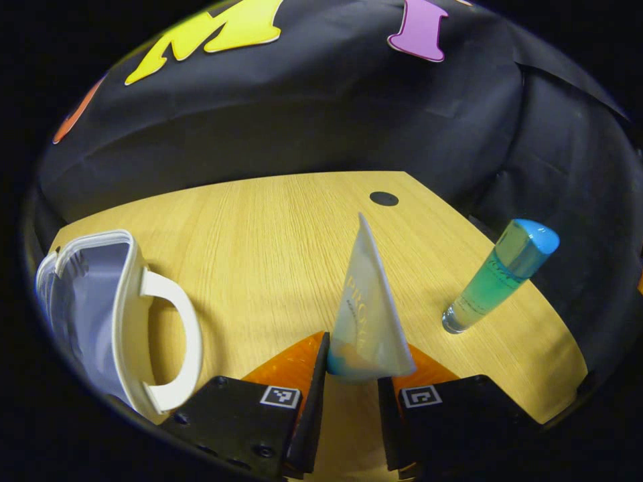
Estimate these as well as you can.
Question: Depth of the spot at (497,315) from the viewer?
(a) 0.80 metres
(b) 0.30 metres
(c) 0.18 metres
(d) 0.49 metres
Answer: c

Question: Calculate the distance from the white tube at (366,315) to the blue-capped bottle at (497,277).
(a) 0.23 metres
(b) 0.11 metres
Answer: b

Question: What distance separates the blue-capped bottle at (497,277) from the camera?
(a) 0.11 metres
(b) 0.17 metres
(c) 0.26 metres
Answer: a

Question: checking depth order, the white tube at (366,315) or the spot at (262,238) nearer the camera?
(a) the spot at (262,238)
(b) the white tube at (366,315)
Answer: b

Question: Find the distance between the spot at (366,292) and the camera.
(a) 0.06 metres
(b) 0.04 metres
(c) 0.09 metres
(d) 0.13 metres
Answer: c

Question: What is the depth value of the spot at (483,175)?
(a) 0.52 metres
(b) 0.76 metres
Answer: a

